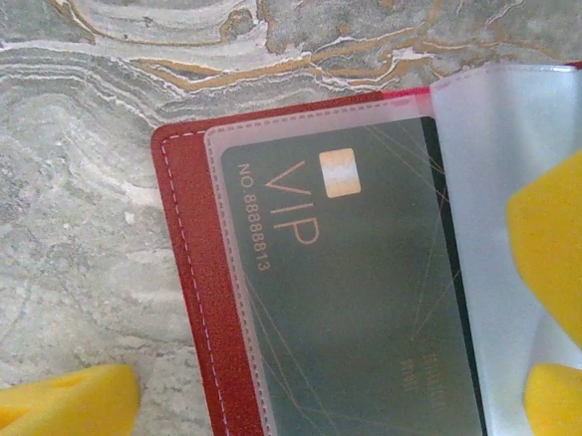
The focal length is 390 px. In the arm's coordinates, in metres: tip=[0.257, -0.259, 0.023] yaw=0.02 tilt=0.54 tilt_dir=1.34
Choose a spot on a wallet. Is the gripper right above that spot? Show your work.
Wallet: at (364, 316)
Where the gripper would land: (329, 386)
Offset right in the image ≈ 0.008 m
Offset up in the image ≈ 0.017 m
Image right, in the arm's axes = (cos(yaw), sin(yaw)) = (cos(0.02), sin(0.02)) = (1.000, 0.020)
Image up, in the arm's axes = (-sin(yaw), cos(yaw)) = (-0.020, 1.000)
Move = offset right · image right + offset up · image up = 0.008 · (1.000, 0.020) + 0.017 · (-0.020, 1.000) = (0.008, 0.017) m
Goal = tip + move = (0.257, -0.259) + (0.008, 0.017) = (0.265, -0.242) m
Length of the move = √(0.008² + 0.017²) = 0.019 m
Lined up (within 0.02 m)? 0.019 < 0.02, so yes
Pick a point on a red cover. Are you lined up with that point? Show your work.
Red cover: at (180, 159)
Where the gripper would land: (329, 386)
Offset right in the image ≈ -0.035 m
Offset up in the image ≈ 0.054 m
Image right, in the arm's axes = (cos(yaw), sin(yaw)) = (cos(0.02), sin(0.02)) = (1.000, 0.020)
Image up, in the arm's axes = (-sin(yaw), cos(yaw)) = (-0.020, 1.000)
Move = offset right · image right + offset up · image up = -0.035 · (1.000, 0.020) + 0.054 · (-0.020, 1.000) = (-0.036, 0.053) m
Goal = tip + move = (0.257, -0.259) + (-0.036, 0.053) = (0.221, -0.206) m
Length of the move = √((-0.036)² + 0.053²) = 0.064 m
Lined up (within 0.02 m)? 0.064 ≥ 0.02, so no
